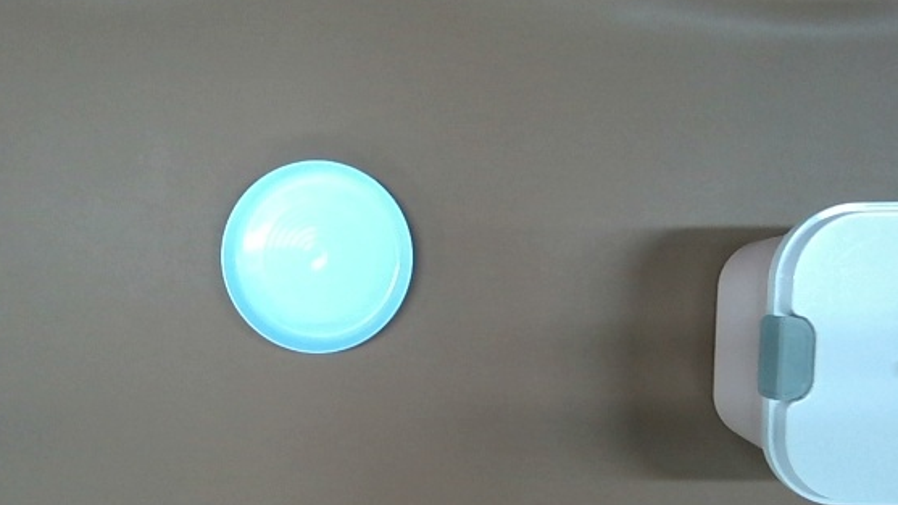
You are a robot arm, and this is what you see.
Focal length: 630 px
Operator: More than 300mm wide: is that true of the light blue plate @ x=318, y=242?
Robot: no
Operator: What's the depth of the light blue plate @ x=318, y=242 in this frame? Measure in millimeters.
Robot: around 613mm
